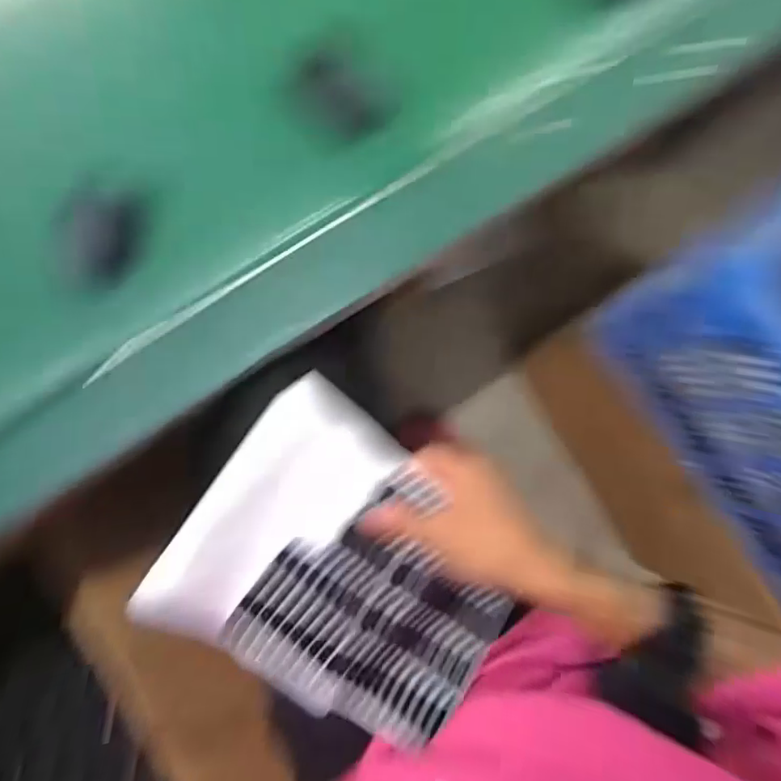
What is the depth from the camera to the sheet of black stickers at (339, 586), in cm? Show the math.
Edge pixels: (206, 491), (472, 681)
True size across the view: about 23.9 cm
Apparent size = sqrt((472 - 206)^2 + (681 - 491)^2) = 327 px
Focal length: about 580 px
Distance = focal length * true size / apparent size = 580 * 23.9 / 327 = 42.4 cm
